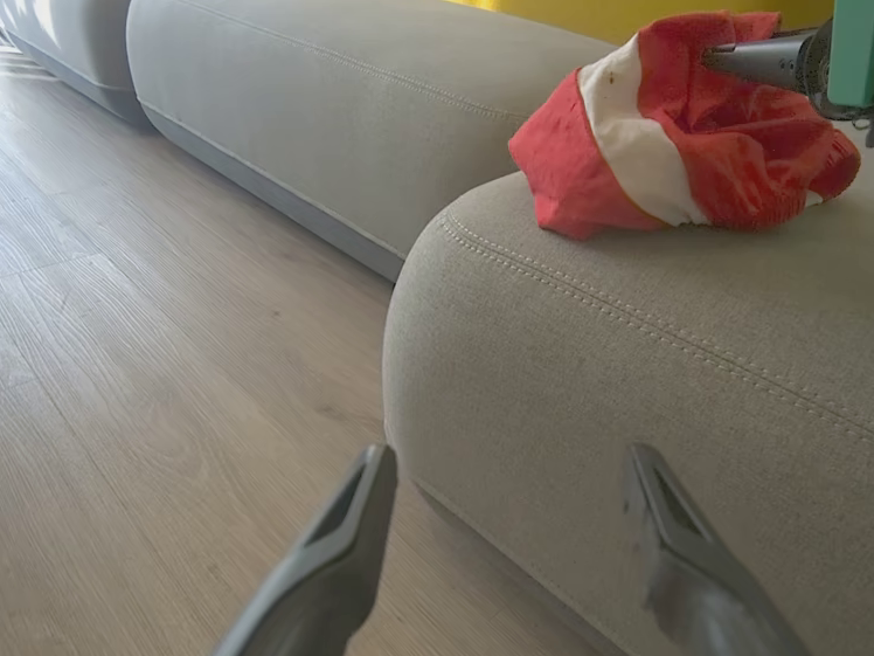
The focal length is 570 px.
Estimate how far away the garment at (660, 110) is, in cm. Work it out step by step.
Real size ≈ 11.7 cm
Endpoints: (628, 42), (716, 225)
Size in pixels = √((716 - 628)² + (225 - 42)²) = 203 px
Distance from the camera = focal length × real size / size in pixels = 570 × 11.7 / 203 = 32.9 cm
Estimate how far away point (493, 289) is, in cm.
37.5
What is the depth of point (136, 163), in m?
1.277
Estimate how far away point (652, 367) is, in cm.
31.9
